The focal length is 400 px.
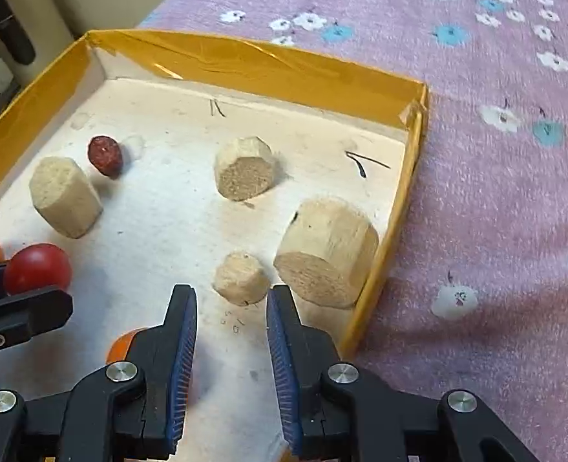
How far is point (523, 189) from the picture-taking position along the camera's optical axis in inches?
6.92

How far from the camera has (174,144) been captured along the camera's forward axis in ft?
0.710

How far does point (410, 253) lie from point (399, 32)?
172mm

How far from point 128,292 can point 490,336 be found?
161mm

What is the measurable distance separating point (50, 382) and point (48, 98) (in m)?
0.181

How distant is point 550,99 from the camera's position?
20.0cm

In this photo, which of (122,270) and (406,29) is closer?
(122,270)

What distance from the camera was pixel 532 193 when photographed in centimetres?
17.4

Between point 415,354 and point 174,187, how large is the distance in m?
0.142

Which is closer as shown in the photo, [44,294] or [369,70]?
[44,294]

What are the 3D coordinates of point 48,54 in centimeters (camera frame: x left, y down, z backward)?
(104.2, -78.5, -142.8)

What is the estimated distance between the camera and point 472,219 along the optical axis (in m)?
0.173

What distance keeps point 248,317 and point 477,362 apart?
9.8 centimetres

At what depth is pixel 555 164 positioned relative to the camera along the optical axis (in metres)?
0.178

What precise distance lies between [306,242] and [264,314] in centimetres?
4.2

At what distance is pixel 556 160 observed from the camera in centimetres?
17.9

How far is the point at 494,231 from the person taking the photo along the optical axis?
6.63 inches

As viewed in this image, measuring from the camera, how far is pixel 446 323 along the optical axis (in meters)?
0.149

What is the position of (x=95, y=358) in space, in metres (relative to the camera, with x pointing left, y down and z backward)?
(0.082, 0.059, -0.158)

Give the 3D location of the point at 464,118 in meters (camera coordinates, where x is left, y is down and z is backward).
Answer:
(-0.105, -0.061, -0.204)

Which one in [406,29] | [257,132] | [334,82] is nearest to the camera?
[334,82]

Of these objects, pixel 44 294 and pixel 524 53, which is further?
pixel 524 53

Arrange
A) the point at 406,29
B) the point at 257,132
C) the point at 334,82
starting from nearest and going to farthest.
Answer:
the point at 334,82, the point at 257,132, the point at 406,29
